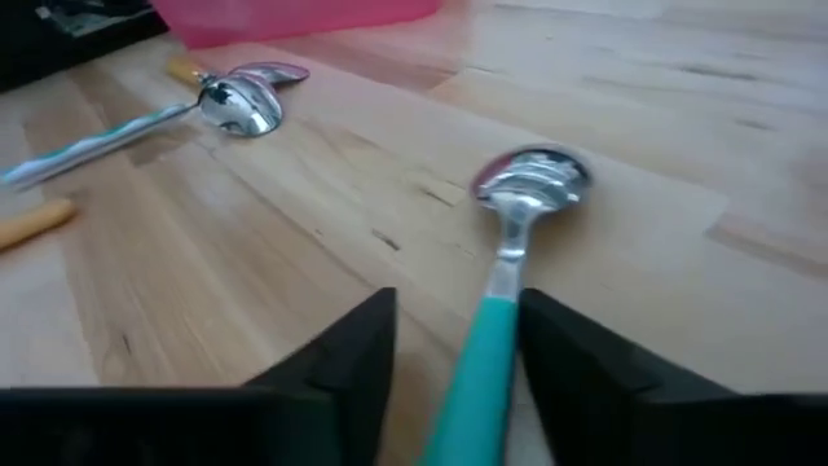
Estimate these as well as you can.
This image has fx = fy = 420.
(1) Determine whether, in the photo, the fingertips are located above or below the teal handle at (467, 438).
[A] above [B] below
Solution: [A]
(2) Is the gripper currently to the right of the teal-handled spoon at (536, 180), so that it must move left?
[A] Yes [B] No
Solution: [B]
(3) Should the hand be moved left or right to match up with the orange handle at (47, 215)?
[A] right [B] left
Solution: [B]
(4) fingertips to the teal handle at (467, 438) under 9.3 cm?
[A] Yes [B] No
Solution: [A]
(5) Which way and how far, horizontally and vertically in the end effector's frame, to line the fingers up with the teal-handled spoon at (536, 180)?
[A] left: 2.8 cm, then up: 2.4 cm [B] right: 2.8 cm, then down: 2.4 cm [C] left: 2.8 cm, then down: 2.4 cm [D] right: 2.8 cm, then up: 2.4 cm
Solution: [D]
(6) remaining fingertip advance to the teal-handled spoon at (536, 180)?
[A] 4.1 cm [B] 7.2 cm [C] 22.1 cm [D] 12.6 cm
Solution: [A]
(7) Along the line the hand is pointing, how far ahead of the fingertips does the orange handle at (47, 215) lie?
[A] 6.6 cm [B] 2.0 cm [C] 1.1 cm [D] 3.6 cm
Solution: [A]
